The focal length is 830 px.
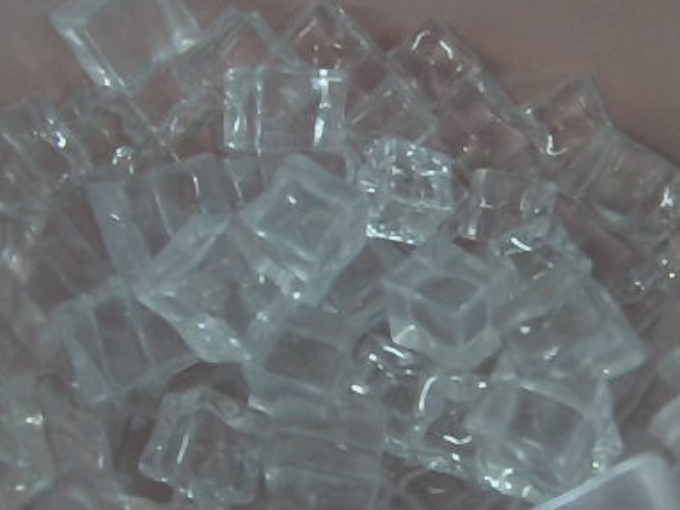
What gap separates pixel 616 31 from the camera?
219 mm

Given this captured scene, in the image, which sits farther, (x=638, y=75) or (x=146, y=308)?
(x=638, y=75)

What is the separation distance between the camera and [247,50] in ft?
0.70

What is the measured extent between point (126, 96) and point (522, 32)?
0.11 meters

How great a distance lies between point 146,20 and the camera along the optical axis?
7.94 inches

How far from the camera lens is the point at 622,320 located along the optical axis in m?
0.17

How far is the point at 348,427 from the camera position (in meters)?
0.17

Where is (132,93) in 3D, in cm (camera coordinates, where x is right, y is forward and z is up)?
(-4.9, 20.3, 3.8)

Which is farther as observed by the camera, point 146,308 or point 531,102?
point 531,102

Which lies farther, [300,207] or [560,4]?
[560,4]

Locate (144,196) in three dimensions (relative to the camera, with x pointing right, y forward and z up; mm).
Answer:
(-44, 190, 13)

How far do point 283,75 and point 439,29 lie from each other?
48 mm

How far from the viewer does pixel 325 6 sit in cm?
23.0

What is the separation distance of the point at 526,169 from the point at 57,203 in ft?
0.37

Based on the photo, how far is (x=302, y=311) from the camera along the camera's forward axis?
176mm

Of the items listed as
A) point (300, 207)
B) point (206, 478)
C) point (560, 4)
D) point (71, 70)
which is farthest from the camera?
point (560, 4)

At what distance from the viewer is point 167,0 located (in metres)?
0.20

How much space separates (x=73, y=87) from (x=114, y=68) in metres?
0.01

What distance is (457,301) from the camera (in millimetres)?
174

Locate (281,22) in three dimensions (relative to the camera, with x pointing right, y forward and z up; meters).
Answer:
(-0.016, 0.234, 0.064)

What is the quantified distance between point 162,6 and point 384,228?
76 millimetres

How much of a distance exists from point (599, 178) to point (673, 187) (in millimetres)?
18

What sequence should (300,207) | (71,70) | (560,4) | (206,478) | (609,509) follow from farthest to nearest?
(560,4) → (71,70) → (300,207) → (206,478) → (609,509)
